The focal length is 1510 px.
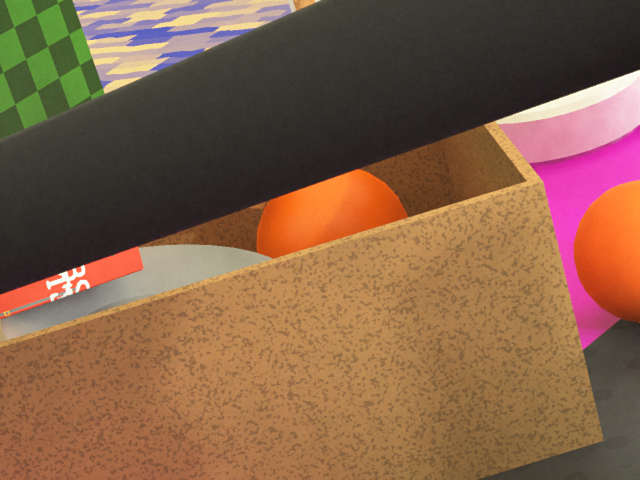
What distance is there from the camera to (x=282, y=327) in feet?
1.955

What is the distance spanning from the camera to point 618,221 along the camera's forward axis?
68.0 centimetres

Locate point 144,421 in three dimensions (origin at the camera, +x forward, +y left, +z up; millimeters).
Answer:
(603, 70, -72)

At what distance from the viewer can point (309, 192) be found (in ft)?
2.492

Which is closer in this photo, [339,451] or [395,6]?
[395,6]

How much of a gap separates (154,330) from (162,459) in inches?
2.25

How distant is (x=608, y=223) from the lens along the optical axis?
683 millimetres

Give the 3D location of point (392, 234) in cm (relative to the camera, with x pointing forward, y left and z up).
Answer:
(58.7, -2.8, 0.2)

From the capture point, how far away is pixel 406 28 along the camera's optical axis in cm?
35.0

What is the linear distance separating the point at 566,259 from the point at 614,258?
121 millimetres

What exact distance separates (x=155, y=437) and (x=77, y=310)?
0.137 m

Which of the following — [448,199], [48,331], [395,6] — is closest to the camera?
[395,6]

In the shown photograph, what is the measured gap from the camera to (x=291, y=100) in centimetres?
37.0

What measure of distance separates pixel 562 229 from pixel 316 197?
15.7 centimetres

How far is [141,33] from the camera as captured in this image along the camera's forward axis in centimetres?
499.0

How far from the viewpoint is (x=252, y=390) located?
1.982ft

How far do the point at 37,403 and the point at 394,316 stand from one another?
145 mm

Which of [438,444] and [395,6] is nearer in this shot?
[395,6]

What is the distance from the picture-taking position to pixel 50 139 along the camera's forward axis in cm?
41.9

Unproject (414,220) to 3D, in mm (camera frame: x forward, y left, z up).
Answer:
(587, -37, 8)

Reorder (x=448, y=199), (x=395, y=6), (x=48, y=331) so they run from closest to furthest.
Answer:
1. (x=395, y=6)
2. (x=48, y=331)
3. (x=448, y=199)

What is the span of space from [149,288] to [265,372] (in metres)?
0.160

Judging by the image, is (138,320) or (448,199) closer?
(138,320)
